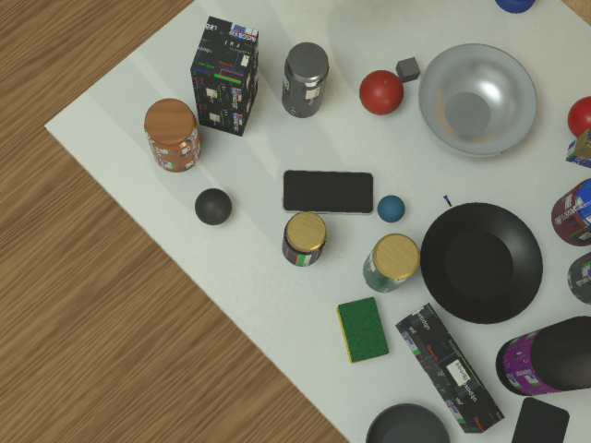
In this image, the depth of the can @ <391, 262> is roughly 111 centimeters.
The distance from the camera to the point at <227, 100> is 115 centimeters.
The distance from the camera to the ball @ <391, 209> is 121 centimeters.
The distance between the lens and the box @ <450, 371> is 111 centimeters.
The distance of the point at <226, 41> from the ball @ <391, 209> is about 35 centimeters.
